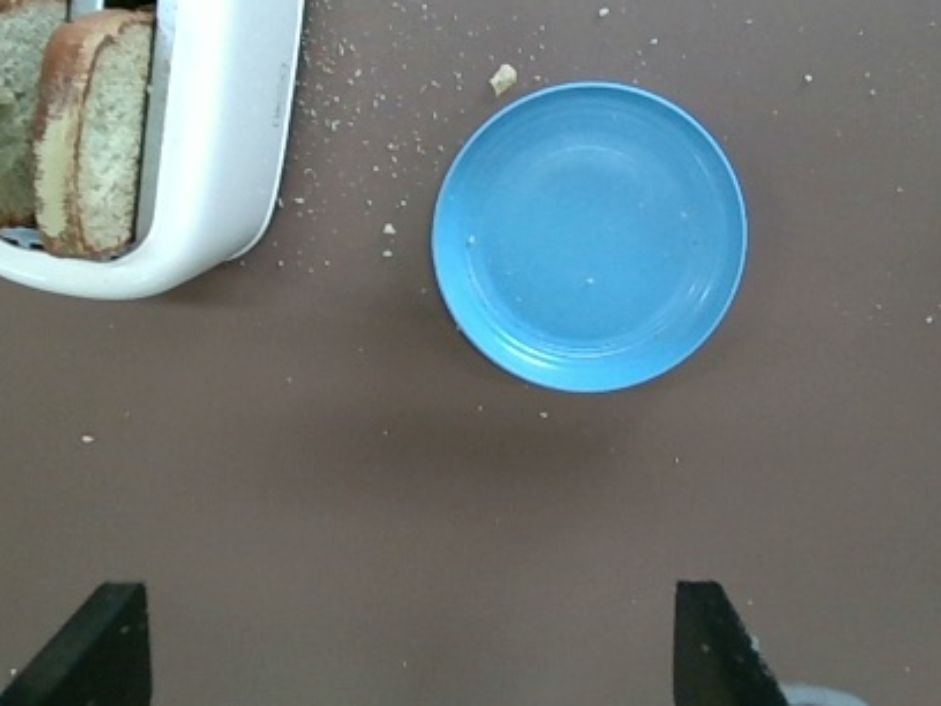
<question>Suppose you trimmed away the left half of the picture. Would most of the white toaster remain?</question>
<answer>No</answer>
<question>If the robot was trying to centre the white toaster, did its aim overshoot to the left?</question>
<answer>No</answer>
